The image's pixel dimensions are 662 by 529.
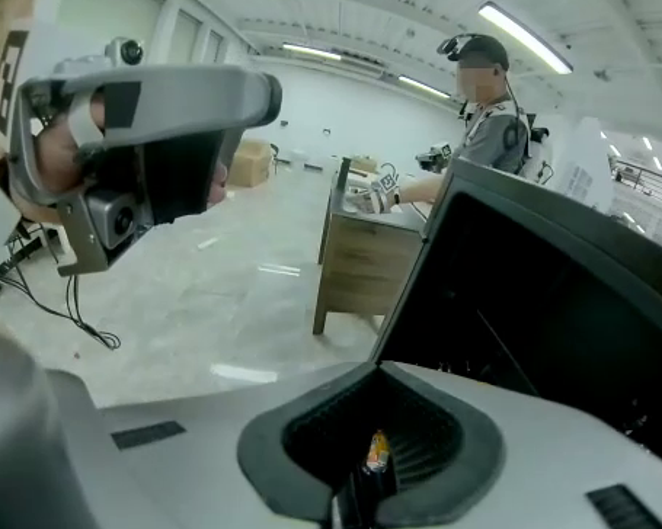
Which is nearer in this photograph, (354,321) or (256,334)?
(256,334)

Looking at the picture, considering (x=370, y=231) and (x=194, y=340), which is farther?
(x=194, y=340)

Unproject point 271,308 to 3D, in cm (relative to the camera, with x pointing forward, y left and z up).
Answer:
(144.2, 39.2, -28.7)

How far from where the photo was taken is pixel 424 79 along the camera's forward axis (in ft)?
10.667

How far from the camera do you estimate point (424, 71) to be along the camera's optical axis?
3.035 metres

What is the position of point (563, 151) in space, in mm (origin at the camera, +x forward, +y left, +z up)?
(1745, -3175, 1604)

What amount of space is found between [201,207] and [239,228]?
2.306 m

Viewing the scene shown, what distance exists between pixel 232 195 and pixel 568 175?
5.685 m

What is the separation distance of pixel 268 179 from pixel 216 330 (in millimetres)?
3475

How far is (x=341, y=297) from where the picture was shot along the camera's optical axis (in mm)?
1155

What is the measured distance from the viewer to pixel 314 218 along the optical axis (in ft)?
9.279

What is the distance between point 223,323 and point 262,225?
135.8 centimetres

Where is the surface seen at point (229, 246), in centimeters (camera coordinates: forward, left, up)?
(195.0, 91.7, 15.4)

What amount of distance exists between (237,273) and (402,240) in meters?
1.264

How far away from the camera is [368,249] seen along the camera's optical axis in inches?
39.00

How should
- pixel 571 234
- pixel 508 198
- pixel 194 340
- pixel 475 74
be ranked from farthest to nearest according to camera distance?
pixel 194 340 > pixel 475 74 > pixel 508 198 > pixel 571 234

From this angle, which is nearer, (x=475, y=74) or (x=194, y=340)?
(x=475, y=74)

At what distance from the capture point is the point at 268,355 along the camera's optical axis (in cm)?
115.6

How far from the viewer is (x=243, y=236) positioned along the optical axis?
2.145 meters

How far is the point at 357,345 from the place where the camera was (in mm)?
1293

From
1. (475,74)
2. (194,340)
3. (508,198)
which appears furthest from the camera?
(194,340)

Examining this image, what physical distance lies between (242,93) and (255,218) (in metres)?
2.611

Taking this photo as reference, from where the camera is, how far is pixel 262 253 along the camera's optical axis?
6.403 feet
